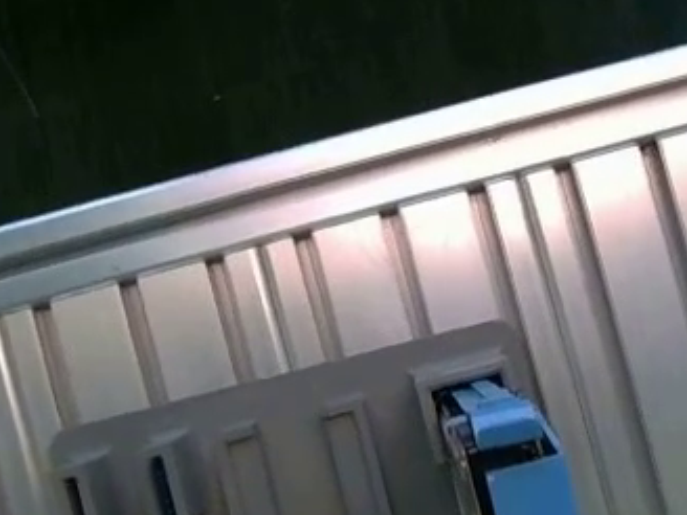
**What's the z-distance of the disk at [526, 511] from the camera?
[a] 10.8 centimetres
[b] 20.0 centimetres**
[b]

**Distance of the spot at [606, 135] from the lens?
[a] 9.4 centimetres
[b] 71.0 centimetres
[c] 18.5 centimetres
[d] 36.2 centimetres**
[d]

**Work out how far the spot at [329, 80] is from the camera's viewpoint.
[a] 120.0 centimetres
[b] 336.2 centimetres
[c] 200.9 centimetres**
[a]

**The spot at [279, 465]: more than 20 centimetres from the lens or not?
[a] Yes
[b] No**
[a]

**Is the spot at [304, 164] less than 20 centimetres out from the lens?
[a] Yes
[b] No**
[b]

